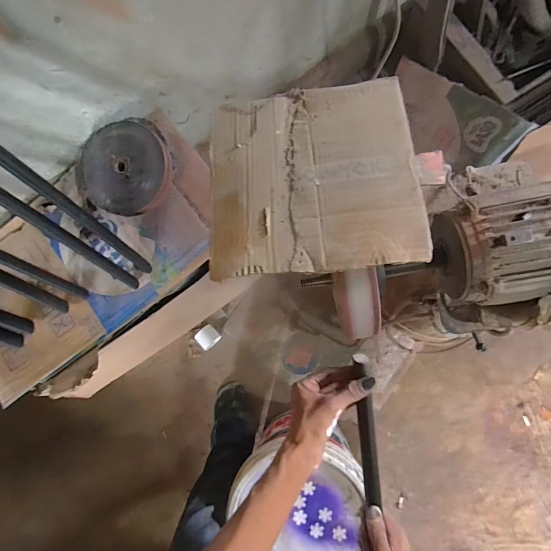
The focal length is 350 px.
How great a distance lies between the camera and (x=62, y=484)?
127.5 centimetres

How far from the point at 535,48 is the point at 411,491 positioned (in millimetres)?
1388

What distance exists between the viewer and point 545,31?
1000 mm

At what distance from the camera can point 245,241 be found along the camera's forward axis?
1.168 ft

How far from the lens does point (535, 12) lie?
991 millimetres

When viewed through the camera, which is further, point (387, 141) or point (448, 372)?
point (448, 372)

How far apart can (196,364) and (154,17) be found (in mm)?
898

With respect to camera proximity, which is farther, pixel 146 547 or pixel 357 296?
pixel 146 547

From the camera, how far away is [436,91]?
1024 mm

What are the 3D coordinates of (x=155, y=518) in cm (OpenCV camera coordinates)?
(-42.3, 85.7, 123.0)

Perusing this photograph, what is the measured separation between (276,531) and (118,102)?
81.3 cm

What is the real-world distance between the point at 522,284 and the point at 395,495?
3.013 ft

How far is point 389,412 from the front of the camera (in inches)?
41.90

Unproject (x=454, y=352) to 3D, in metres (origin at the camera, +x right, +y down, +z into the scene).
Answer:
(0.528, 0.227, 1.026)

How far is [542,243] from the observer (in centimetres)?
36.0

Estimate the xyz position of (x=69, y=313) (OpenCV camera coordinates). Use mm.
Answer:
(-461, 84, 779)

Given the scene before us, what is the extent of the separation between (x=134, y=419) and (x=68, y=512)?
1.352ft

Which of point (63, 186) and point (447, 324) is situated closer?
point (447, 324)

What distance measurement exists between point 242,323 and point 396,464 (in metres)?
0.628

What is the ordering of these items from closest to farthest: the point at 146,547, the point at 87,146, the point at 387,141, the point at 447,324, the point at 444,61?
the point at 387,141
the point at 447,324
the point at 87,146
the point at 444,61
the point at 146,547

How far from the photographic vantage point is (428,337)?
28.18 inches

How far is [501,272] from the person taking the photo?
1.218 feet

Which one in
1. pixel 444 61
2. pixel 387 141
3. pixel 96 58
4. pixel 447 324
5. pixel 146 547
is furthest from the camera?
pixel 146 547
